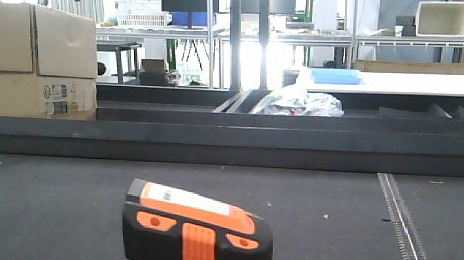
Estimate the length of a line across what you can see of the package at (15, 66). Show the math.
True size ≈ 21.6 cm
Edge pixels: (14, 115), (18, 4)
Size in pixels = √((18 − 14)² + (115 − 4)²) = 111 px
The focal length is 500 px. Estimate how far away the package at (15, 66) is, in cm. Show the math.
Depth = focal length × true size / size in pixels = 500 × 21.6 / 111 = 97.3 cm
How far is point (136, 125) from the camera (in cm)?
96.5
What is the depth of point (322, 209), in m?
0.767
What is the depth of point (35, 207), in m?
0.767
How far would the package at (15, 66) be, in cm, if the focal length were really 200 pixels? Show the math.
Depth = focal length × true size / size in pixels = 200 × 21.6 / 111 = 38.9 cm
